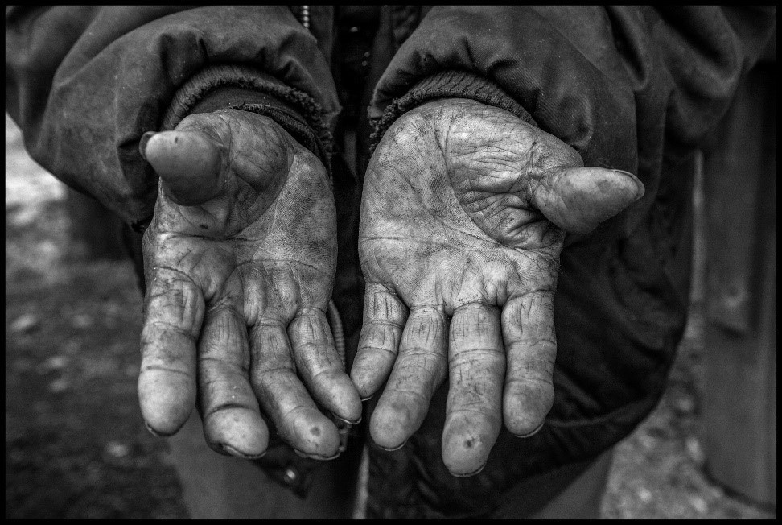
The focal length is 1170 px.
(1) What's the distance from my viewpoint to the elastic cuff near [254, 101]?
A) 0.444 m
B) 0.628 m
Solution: B
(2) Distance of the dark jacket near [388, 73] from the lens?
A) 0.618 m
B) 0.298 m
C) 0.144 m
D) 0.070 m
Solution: A
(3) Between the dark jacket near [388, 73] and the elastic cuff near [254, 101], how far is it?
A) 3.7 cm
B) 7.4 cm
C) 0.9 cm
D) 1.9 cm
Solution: B
